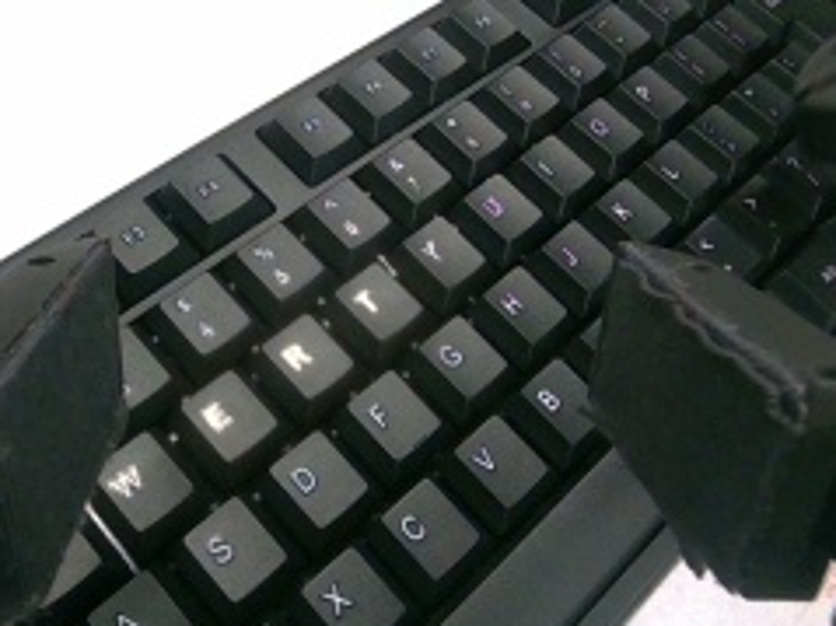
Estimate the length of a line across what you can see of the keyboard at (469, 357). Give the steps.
True size ≈ 13.1 cm
Opposite edges: (305, 80), (625, 618)
Size in the image = √((625 - 305)² + (618 - 80)²) = 626 px
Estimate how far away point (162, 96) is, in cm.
19.4
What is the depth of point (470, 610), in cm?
12.8
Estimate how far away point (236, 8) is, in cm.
21.2
